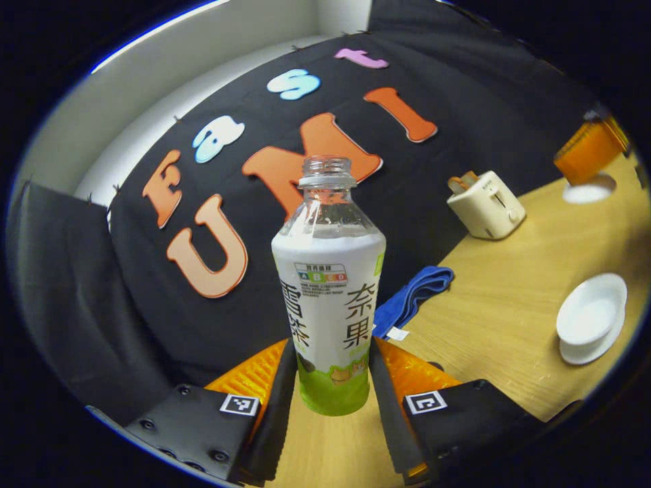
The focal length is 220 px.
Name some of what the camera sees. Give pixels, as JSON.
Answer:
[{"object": "white teacup", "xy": [590, 315]}, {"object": "water bottle", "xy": [329, 305]}, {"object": "folded blue cloth", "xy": [414, 297]}, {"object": "cream toaster", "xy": [487, 203]}]

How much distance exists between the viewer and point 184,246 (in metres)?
0.635

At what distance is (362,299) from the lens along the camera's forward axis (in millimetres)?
96

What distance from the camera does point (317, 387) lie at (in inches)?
4.56

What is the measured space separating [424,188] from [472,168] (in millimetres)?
210

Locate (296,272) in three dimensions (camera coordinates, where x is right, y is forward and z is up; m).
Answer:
(-0.012, 0.092, -0.014)

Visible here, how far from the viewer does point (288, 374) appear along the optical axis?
9.8 cm

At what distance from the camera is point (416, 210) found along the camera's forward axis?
60.5 cm

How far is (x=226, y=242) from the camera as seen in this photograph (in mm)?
622

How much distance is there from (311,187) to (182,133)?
3.478 feet

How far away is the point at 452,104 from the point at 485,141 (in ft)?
0.633

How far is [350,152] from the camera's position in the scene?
0.607m

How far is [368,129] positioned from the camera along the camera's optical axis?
61.4cm

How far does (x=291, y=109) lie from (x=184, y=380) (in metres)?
1.247

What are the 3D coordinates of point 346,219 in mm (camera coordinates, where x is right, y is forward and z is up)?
(9, 93, 12)

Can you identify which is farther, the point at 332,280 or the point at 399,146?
the point at 399,146
